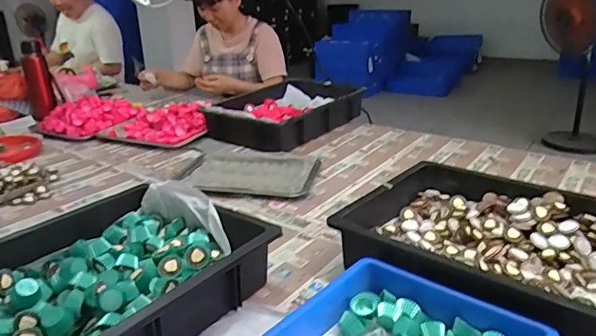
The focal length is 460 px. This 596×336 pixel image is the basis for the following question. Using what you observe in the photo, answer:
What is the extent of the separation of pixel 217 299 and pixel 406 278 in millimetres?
239

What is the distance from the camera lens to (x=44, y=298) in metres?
0.58

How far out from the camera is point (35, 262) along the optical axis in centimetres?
67.3

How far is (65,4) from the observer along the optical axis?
2.42 m

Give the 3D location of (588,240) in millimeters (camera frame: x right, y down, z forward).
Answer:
(427, 106, 681)

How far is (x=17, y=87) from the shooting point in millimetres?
1673

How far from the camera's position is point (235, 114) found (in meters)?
1.21

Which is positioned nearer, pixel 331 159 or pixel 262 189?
pixel 262 189

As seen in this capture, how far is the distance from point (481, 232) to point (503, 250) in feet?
0.17

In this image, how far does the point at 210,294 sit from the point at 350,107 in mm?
935

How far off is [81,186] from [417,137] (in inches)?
33.52

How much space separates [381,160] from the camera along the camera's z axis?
113.1 centimetres

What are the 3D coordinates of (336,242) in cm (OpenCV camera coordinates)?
(6.4, 12.5, 77.6)

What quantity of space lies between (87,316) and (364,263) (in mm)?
348

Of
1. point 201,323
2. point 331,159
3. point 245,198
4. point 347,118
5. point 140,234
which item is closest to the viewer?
point 201,323

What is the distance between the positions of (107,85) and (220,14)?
649 millimetres

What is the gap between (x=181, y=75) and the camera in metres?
1.87

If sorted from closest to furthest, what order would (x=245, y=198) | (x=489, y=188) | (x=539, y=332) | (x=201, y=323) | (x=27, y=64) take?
(x=539, y=332) < (x=201, y=323) < (x=489, y=188) < (x=245, y=198) < (x=27, y=64)

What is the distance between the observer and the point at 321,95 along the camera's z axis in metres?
1.49

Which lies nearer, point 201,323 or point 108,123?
point 201,323

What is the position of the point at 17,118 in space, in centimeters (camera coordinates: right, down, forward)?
(-99.7, -17.5, 164.5)

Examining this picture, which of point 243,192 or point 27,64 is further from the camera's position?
point 27,64

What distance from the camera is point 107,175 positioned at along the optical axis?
1.12 m
